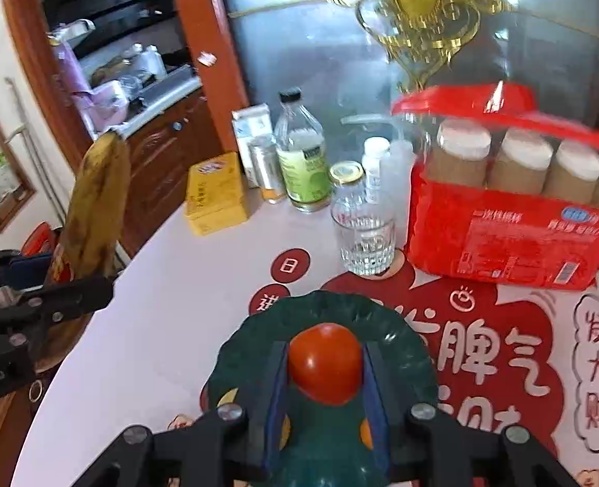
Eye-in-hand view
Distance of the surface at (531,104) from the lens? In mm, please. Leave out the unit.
230
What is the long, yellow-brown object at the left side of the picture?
It looks like a ripe banana with brown patches on its skin.
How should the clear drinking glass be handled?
Grip it gently but securely and keep it upright, since glass can break and it may hold liquid.
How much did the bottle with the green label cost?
I can't tell its price from the photo.
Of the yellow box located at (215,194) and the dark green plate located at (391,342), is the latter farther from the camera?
no
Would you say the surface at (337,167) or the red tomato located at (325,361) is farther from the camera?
surface at (337,167)
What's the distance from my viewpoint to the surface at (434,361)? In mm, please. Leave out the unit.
308
